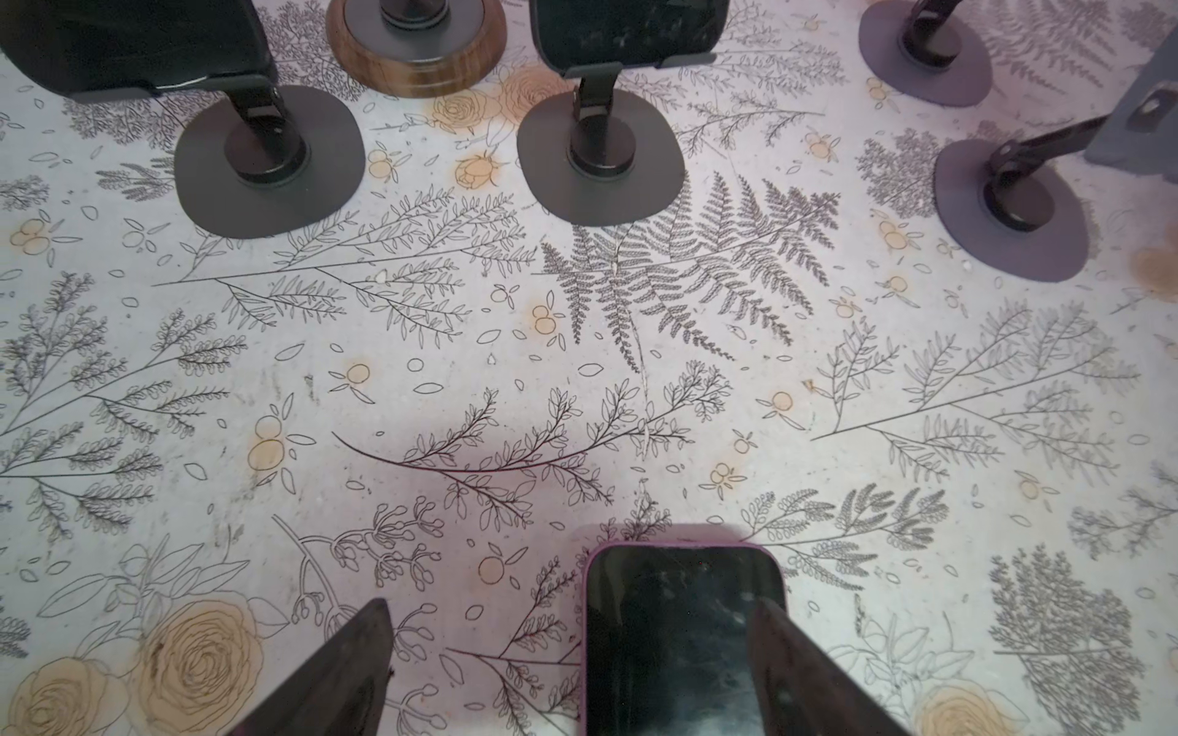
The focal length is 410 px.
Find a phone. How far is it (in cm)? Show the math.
Pixel: (583, 32)
Endpoints: (533, 36), (719, 36)
Span in the image = 719 − 533 = 186 px
True span ≈ 6.9 cm
Distance = focal length × true span ÷ span in the image = 410 × 6.9 ÷ 186 = 15.2 cm
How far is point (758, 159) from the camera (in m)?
0.218
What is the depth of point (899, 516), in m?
0.165
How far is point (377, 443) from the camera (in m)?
0.160
